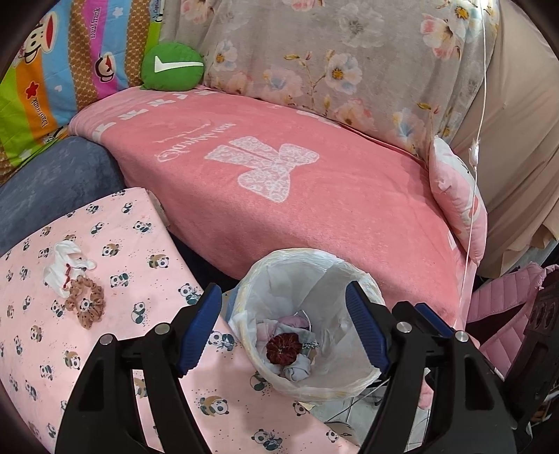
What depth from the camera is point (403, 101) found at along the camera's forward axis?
643mm

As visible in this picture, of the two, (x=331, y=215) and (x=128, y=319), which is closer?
(x=128, y=319)

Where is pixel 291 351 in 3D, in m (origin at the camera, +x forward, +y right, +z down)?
(0.397, 0.015, 0.255)

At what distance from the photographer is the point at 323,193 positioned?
17.85 inches

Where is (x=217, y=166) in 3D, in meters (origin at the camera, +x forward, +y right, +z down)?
(0.417, -0.138, -0.128)

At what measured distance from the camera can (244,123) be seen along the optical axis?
622 mm

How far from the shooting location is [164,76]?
2.422ft

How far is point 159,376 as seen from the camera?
0.171ft

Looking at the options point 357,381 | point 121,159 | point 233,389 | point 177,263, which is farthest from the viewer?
point 121,159

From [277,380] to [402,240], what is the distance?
36.7 cm

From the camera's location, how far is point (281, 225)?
37.4 centimetres

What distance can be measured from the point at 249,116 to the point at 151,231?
545 mm

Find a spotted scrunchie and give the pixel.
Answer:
(86, 304)

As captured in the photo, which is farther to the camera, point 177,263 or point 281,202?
point 281,202

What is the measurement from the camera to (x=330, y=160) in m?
0.571

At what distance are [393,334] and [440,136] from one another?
92.2cm

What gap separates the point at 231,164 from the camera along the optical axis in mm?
434

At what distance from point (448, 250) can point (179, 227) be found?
697 mm

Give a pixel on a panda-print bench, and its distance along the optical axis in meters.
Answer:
[115,265], 0.262 meters

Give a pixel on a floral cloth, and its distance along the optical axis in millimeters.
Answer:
(332, 59), 637 millimeters

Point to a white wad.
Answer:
(66,262)

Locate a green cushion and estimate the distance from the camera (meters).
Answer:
[173,67], 0.735 meters

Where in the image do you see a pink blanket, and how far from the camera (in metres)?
(314, 196), 0.439 metres
